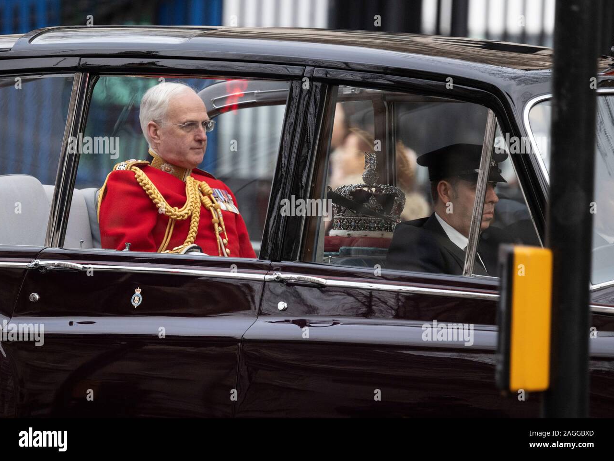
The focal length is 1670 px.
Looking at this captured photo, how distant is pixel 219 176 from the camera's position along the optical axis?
691cm

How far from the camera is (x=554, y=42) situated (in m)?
3.57

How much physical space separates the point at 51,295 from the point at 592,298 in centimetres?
187

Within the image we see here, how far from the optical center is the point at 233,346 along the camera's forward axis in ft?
18.0

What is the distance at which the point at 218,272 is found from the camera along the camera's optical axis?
223 inches

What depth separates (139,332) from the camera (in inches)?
221

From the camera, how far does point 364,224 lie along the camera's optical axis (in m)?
6.06

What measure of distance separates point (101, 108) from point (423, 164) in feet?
4.24

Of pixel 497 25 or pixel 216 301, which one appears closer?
pixel 216 301

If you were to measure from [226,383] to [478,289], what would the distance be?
88cm

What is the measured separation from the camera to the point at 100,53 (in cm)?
606

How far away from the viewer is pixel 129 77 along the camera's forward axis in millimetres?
6152

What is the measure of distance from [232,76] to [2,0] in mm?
13303

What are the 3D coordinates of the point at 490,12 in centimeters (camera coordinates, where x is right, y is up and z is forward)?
(196, 233, 1789)

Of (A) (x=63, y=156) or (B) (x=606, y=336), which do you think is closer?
(B) (x=606, y=336)

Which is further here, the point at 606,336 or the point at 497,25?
the point at 497,25

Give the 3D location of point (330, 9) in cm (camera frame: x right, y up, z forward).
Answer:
(25, 241, 1830)

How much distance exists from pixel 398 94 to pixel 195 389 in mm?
1210

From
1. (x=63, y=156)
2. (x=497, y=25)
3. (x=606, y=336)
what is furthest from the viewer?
(x=497, y=25)

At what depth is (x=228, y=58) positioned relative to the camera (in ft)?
19.3

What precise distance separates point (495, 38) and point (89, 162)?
12.0 m

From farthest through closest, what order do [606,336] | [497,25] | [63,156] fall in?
1. [497,25]
2. [63,156]
3. [606,336]

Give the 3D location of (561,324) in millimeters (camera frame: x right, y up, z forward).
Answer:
(524, -192, 3444)
